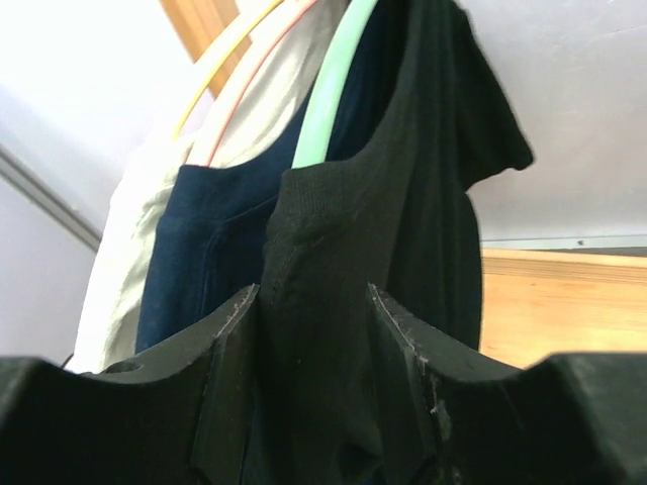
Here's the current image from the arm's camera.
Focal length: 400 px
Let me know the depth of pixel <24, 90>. Looks like 520 millimetres.
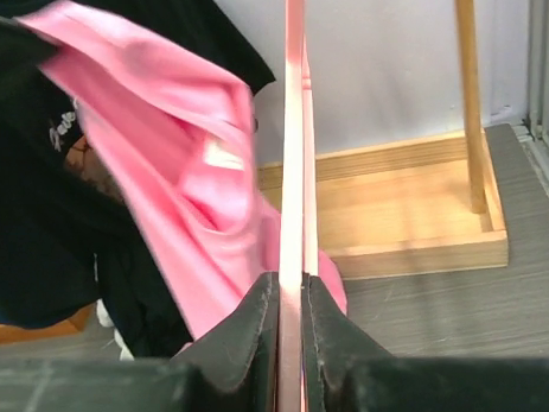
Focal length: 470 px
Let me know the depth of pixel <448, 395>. Looks like 31 millimetres.
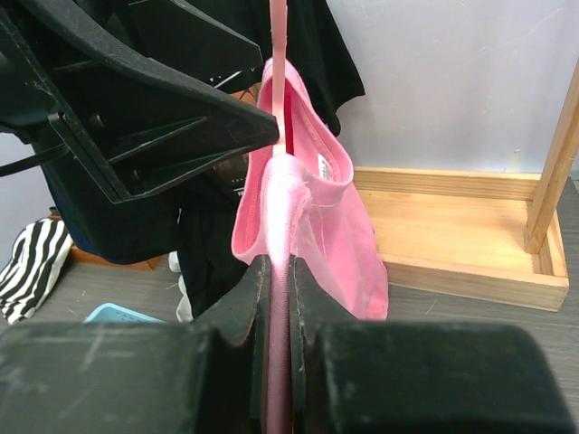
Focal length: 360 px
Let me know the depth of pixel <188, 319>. Looks like 526 millimetres.
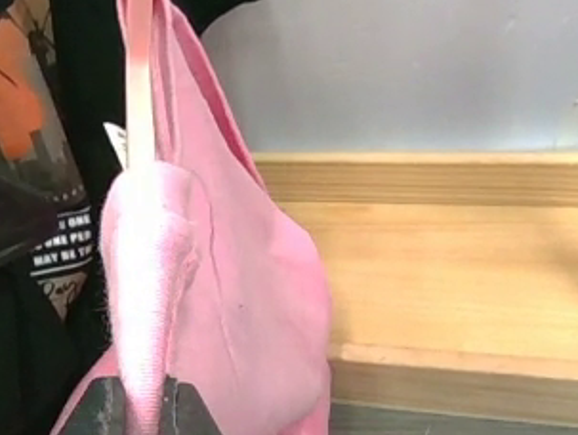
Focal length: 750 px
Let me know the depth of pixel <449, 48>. Looks like 726 millimetres.
